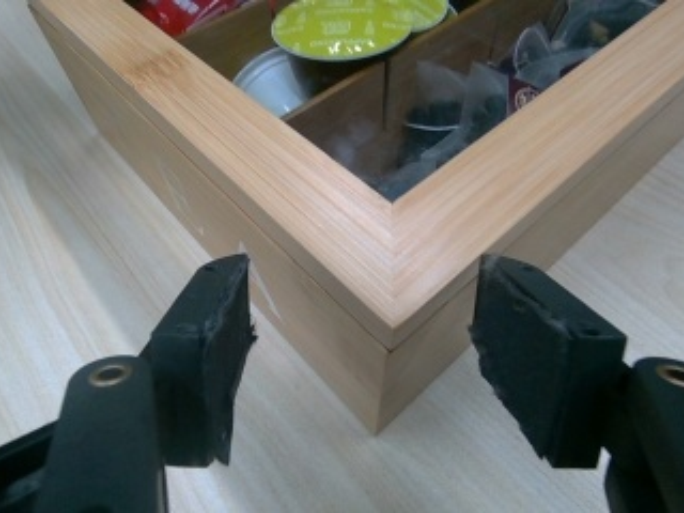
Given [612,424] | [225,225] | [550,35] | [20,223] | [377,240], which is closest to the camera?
[612,424]

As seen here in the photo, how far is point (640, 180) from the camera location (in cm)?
23.3

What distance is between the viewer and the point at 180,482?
0.519 feet

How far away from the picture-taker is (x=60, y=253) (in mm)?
214

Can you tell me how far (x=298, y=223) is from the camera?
0.362ft

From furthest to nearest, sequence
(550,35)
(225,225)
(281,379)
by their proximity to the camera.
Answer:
(550,35), (281,379), (225,225)

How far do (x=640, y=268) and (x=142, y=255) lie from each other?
0.222 metres

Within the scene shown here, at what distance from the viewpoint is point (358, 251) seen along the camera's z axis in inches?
4.13

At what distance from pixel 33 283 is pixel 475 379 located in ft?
0.644

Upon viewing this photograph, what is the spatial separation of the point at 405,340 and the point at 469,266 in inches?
0.89

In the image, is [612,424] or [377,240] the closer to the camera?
[612,424]

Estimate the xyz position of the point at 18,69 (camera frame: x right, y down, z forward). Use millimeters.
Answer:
(-219, -126, 302)

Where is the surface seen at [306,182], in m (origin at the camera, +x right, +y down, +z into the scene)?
(-0.009, -0.019, 0.117)

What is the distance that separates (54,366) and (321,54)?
160mm

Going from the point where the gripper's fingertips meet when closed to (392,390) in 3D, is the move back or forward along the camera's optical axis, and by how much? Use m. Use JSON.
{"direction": "forward", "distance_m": 0.022}

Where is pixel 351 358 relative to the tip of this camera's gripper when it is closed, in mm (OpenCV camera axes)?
(-1, 22, 17)

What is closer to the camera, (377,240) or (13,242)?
(377,240)

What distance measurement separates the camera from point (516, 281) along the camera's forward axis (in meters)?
0.082

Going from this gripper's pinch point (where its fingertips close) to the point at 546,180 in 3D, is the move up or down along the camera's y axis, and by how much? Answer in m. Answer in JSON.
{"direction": "up", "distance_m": 0.025}

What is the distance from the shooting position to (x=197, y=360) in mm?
68

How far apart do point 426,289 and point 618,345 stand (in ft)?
0.129

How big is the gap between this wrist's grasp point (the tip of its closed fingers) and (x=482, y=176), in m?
0.041

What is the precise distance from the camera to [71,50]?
18.4 cm

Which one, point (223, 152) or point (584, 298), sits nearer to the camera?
point (223, 152)

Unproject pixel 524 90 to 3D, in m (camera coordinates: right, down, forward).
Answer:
(0.061, -0.055, 0.157)

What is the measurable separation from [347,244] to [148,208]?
0.159 m

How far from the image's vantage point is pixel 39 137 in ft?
0.860
